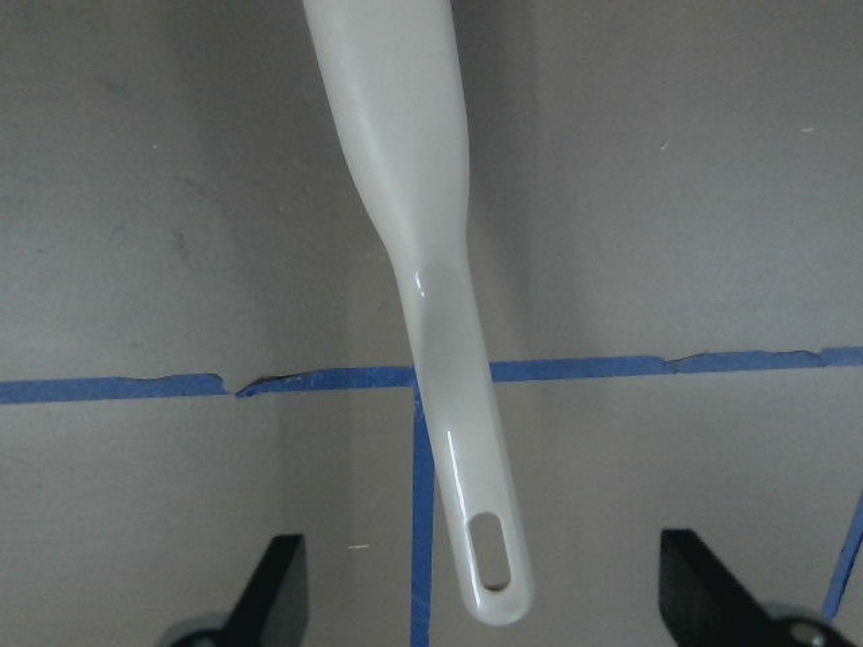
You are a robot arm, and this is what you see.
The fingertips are 116 mm off the table.
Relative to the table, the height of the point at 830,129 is 0 mm.
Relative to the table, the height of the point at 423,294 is 56 mm.
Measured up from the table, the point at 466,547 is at 79 mm.
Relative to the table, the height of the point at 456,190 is 51 mm.
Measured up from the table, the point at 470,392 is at 65 mm.
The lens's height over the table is 238 mm.
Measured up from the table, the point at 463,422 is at 68 mm.
